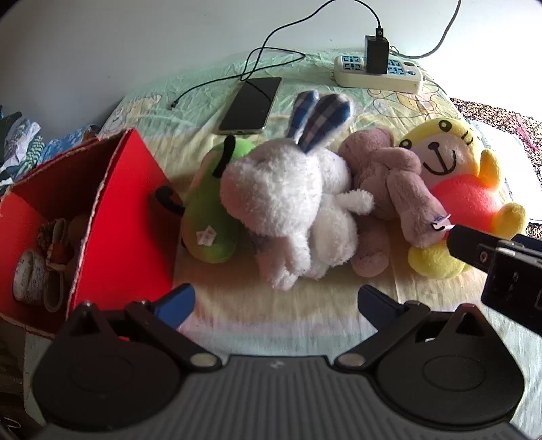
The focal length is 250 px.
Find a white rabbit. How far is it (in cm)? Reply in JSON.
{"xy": [291, 206], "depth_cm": 16.0}
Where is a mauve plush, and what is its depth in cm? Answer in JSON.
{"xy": [396, 183], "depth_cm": 19.4}
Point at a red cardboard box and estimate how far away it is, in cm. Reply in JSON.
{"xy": [125, 217], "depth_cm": 18.0}
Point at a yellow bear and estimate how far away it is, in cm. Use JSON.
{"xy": [457, 176], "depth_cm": 19.0}
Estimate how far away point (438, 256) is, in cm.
17.4
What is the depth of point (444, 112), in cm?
33.9
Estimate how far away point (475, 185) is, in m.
0.180
